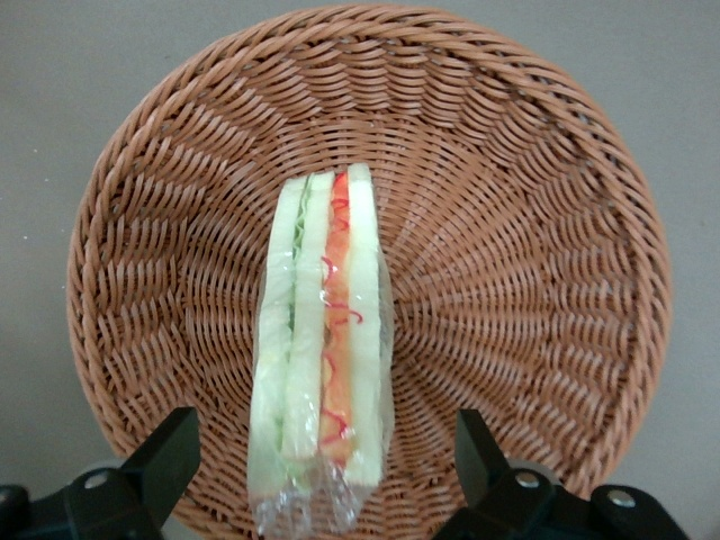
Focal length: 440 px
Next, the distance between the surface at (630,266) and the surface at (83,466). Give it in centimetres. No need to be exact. 35 cm
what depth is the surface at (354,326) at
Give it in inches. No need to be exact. 7 in
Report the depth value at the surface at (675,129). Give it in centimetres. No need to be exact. 24 cm
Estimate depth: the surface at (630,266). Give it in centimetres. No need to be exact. 21 cm
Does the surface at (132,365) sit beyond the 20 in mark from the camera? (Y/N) N
